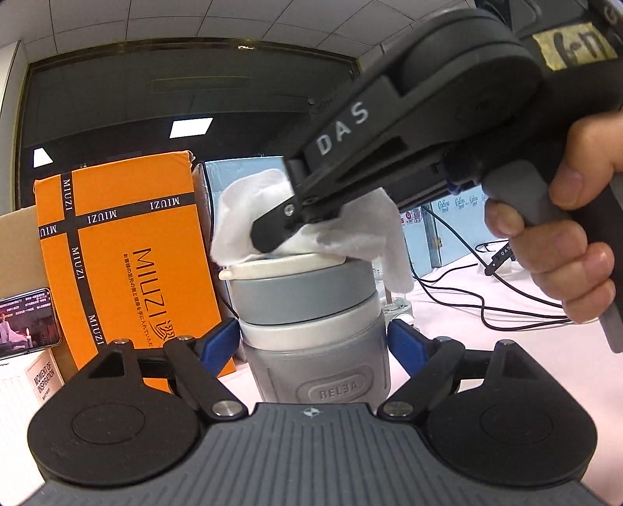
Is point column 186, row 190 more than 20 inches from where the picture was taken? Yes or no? No.
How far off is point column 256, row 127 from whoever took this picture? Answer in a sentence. Point column 256, row 127 appears at a camera distance of 134.4 inches.
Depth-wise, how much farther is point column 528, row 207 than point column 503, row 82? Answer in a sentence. The additional distance from the camera to point column 528, row 207, beyond point column 503, row 82, is 1.2 inches.
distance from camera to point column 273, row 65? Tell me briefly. The depth of point column 273, row 65 is 94.9 inches.
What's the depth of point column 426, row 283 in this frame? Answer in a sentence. Along the camera's viewing axis, point column 426, row 283 is 22.3 inches out.
